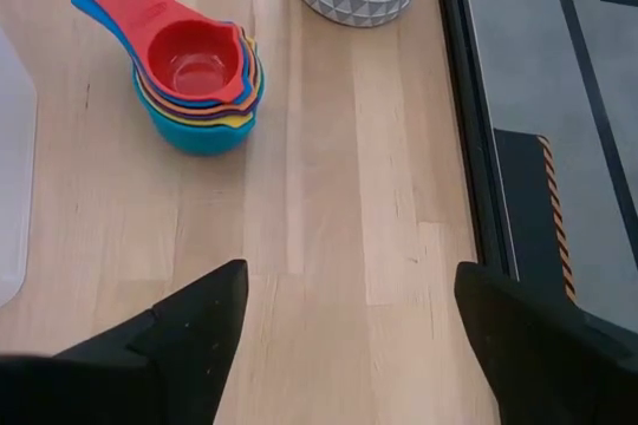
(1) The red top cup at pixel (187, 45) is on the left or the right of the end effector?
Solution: left
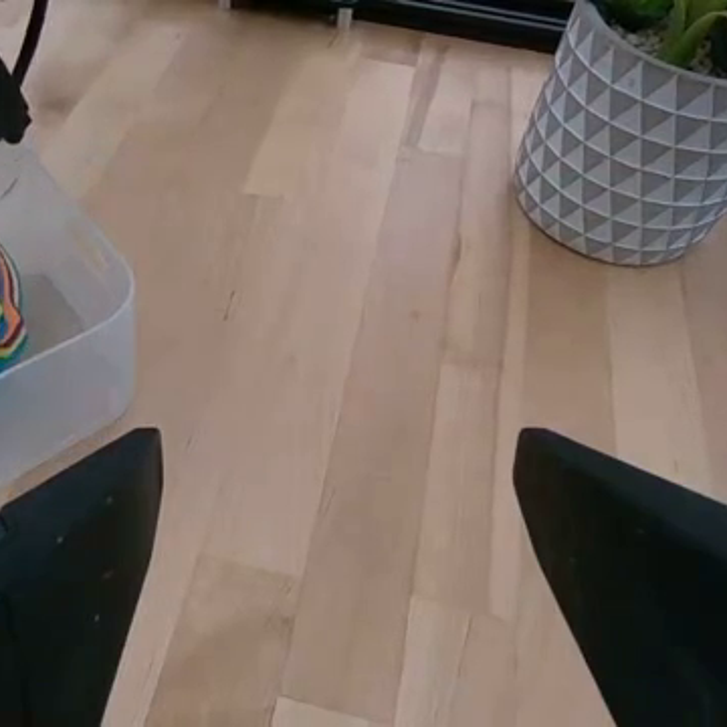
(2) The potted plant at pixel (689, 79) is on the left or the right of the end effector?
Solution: right
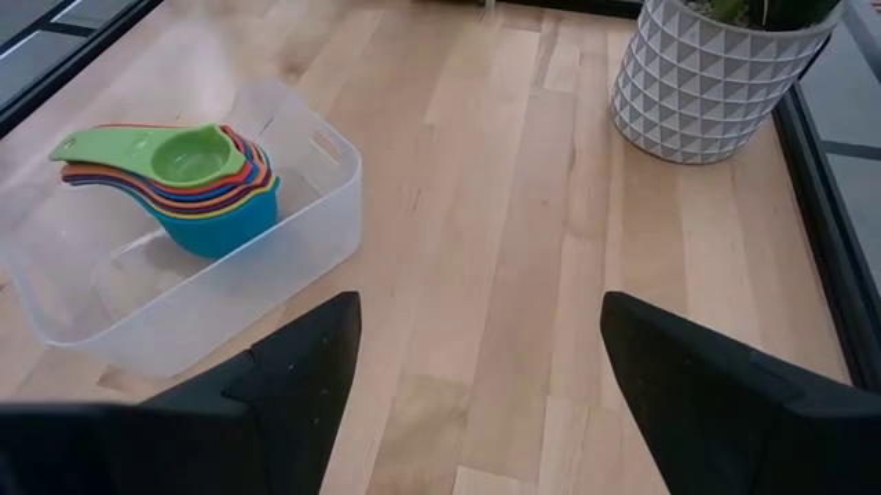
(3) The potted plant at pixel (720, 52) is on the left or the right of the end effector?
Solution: right
